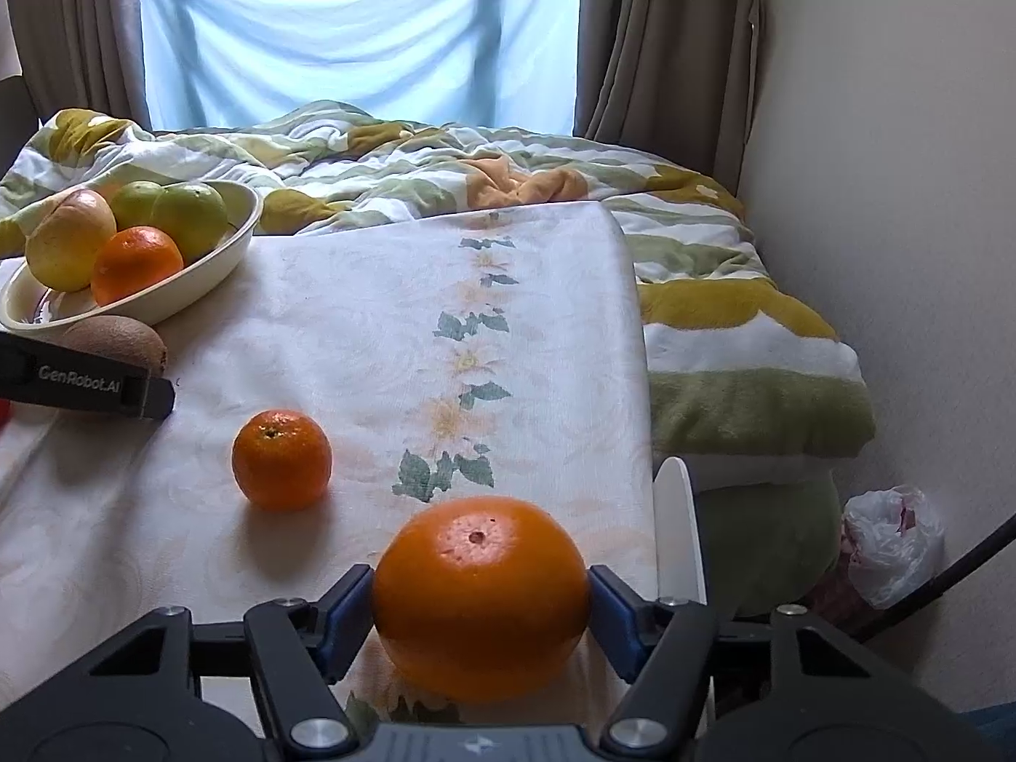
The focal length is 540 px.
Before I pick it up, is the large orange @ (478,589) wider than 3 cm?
yes
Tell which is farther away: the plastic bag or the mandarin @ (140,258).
the plastic bag
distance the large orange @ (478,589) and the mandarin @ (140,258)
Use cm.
about 25.2 cm
